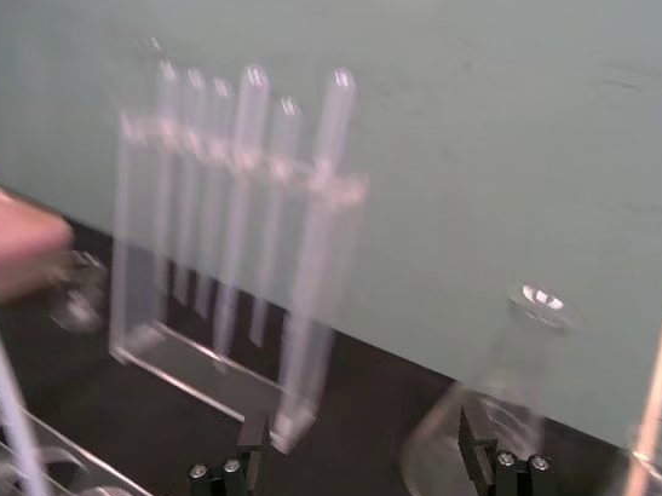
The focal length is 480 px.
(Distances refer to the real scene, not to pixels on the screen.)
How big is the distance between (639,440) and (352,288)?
51.4 centimetres

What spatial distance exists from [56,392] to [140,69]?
0.635 m

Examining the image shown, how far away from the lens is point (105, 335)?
1.304 ft

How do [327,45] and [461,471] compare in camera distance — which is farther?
[327,45]

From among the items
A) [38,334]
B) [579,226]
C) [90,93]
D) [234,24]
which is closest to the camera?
[38,334]

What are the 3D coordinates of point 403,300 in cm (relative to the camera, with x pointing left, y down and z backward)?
(-11.0, 8.0, -72.1)

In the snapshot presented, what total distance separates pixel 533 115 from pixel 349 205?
0.409 m

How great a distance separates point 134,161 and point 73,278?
13.1 centimetres

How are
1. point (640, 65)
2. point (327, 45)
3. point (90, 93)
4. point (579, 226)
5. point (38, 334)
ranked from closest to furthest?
point (38, 334), point (640, 65), point (579, 226), point (327, 45), point (90, 93)

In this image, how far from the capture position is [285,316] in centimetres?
47.4

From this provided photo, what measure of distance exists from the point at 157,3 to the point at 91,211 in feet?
1.398

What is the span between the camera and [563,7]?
537mm

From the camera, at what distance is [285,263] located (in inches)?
30.75

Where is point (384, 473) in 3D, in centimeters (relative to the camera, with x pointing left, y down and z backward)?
(-3.7, 15.5, -32.2)

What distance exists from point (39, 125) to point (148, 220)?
79.0 centimetres

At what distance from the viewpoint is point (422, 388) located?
0.413 meters

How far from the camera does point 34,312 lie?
406mm

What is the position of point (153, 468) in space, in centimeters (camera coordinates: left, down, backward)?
(11.1, 13.8, -29.3)

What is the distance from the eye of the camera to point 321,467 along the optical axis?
0.317 metres

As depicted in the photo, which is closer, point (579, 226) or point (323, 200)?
point (323, 200)

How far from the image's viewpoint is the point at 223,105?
28.5 centimetres

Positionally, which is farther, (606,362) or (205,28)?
(205,28)

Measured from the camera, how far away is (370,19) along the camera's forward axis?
0.630 meters
